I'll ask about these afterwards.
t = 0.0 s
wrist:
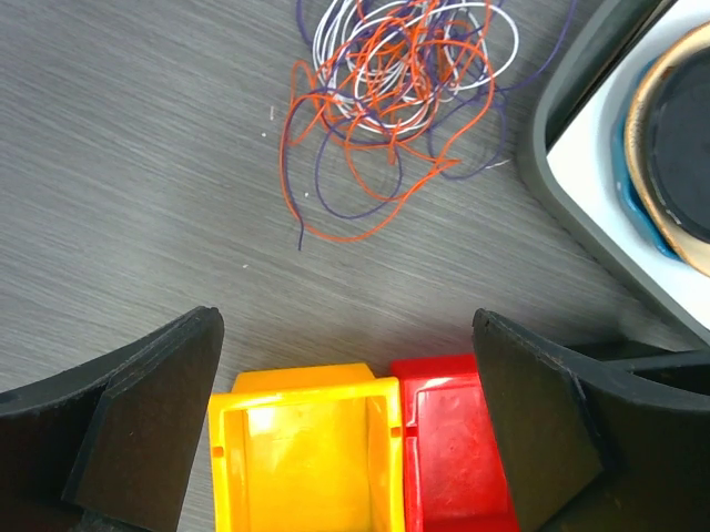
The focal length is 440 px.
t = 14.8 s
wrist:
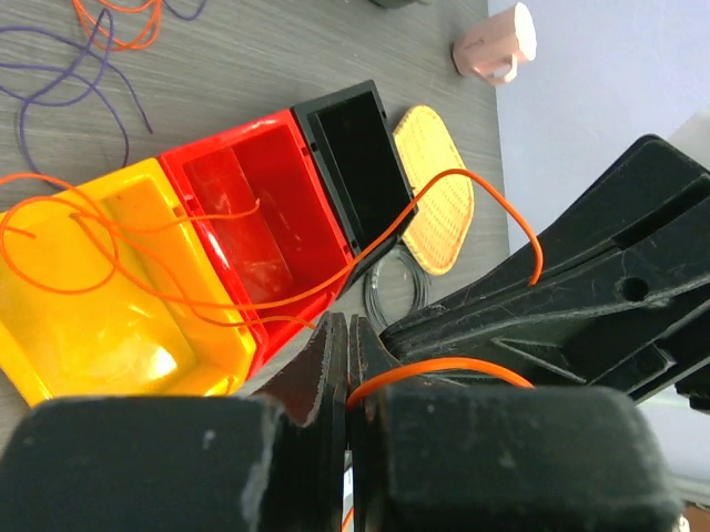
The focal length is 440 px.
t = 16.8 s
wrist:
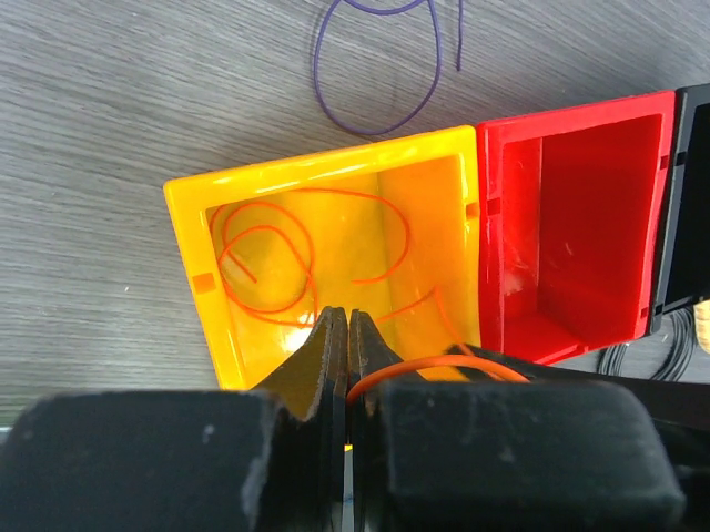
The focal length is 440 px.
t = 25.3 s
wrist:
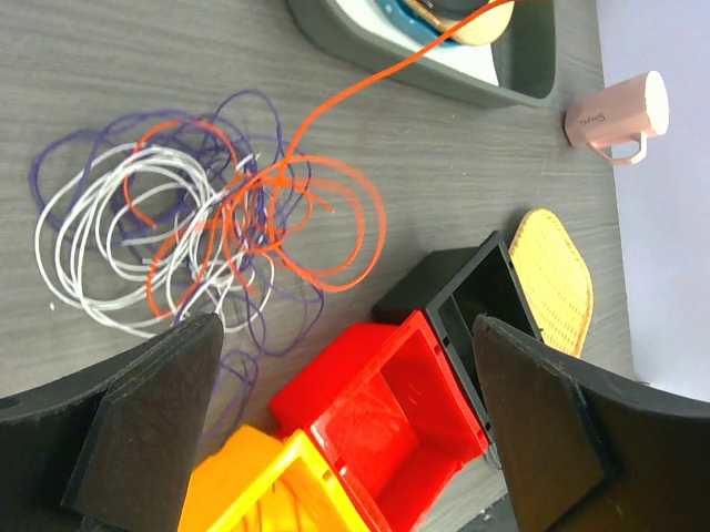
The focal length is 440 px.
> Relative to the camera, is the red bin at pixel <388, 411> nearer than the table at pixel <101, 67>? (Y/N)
N.
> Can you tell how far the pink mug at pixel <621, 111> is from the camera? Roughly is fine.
Around 56 cm.
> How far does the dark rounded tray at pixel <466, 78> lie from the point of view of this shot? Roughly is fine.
Around 40 cm.
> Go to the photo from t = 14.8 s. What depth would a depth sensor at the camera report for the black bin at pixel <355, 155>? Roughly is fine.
Around 46 cm.
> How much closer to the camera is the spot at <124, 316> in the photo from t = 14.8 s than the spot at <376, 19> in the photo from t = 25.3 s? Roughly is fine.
6 cm.
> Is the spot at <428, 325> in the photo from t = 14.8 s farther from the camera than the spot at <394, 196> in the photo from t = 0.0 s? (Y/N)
N.
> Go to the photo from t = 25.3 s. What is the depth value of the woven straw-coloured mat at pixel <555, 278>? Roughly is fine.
Around 56 cm.
